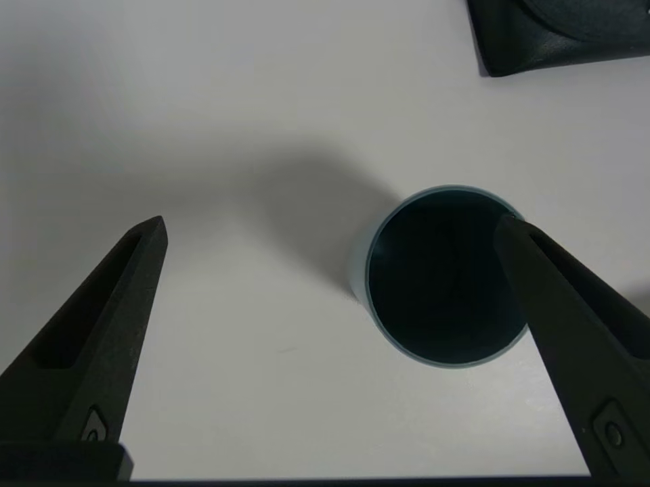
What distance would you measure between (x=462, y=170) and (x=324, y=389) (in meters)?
0.17

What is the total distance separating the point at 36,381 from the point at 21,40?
0.30 m

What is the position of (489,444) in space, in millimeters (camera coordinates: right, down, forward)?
(105, 129, 287)

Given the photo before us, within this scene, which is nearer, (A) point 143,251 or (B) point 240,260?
(A) point 143,251

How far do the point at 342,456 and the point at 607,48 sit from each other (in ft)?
0.98

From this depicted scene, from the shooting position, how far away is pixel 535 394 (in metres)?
0.29

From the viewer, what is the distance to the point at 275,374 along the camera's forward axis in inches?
11.04

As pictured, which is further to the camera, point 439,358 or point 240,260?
point 240,260

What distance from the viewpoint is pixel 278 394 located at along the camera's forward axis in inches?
11.04

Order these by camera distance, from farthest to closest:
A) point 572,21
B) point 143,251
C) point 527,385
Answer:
point 527,385 → point 572,21 → point 143,251

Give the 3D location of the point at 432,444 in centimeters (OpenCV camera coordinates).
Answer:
(6.9, 12.9, 28.5)

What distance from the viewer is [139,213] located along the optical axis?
0.28 metres

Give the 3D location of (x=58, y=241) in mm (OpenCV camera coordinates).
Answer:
(-176, -1, 274)

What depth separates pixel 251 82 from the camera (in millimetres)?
282

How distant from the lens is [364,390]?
0.930ft

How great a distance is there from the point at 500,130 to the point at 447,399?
17.6 centimetres

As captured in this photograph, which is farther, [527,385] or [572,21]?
[527,385]

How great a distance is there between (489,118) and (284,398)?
224 millimetres

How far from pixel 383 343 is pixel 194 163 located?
0.17 meters

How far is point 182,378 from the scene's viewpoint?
278 millimetres

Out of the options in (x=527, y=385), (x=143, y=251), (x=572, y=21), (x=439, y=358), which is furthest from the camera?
(x=527, y=385)

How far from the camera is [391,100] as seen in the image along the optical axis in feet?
0.94

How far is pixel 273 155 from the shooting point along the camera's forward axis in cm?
28.2
